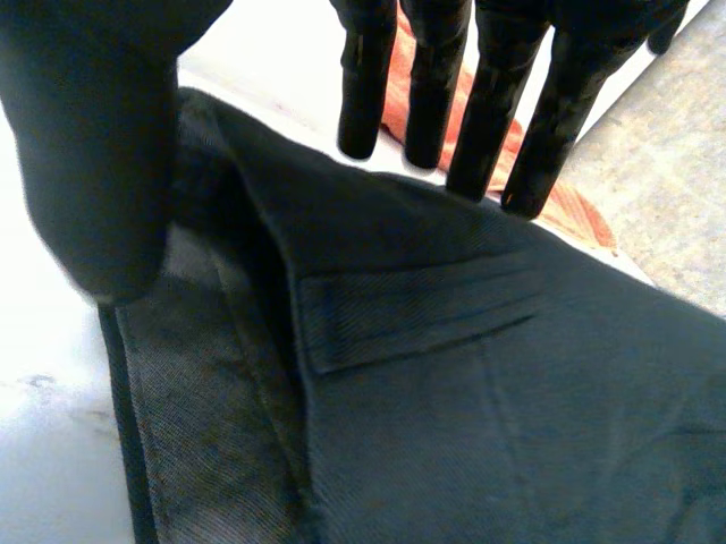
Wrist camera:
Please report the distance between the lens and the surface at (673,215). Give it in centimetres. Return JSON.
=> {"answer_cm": 64}
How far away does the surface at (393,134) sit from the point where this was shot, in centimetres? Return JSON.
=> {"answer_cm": 38}
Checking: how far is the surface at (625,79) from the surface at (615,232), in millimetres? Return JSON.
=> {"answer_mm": 250}
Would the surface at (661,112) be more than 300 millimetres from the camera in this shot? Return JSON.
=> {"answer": true}
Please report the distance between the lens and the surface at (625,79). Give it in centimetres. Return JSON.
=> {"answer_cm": 71}
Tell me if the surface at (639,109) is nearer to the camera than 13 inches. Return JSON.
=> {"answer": false}
